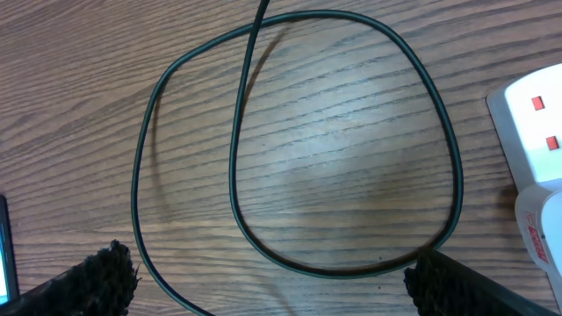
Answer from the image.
**Question:** Checking: how far is pixel (x=197, y=267) from my camera right now? Give it in meters. Just the number.
**Answer:** 0.236

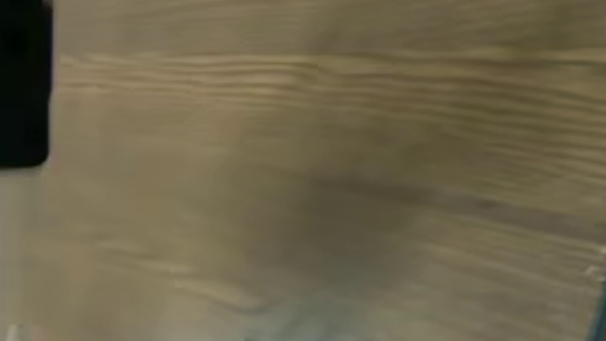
**Question:** Checking: how far is pixel (x=570, y=203) from my camera right now? Give it in meters. Just the number.
**Answer:** 0.320

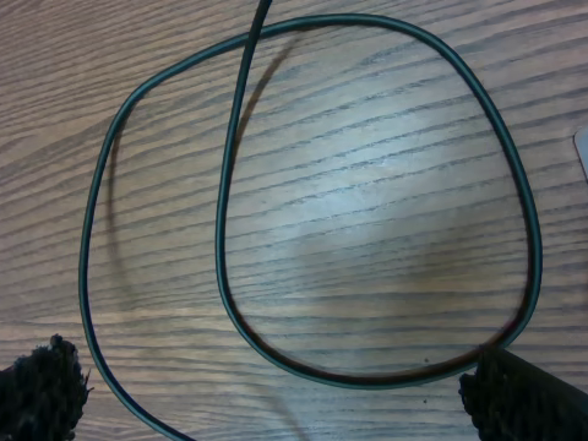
**Question:** Checking: how far is pixel (x=226, y=41) from my camera right now? Give it in meters. Just the number.
**Answer:** 0.216

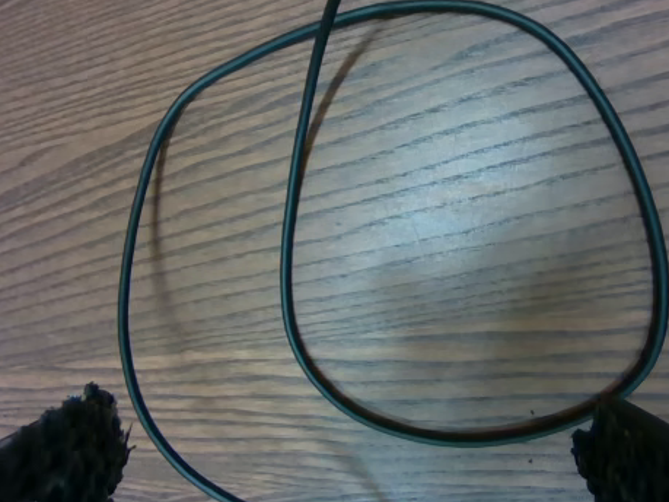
**Question:** Checking: how far is pixel (x=346, y=72) from my camera right now? Give it in meters. Just the number.
**Answer:** 0.211

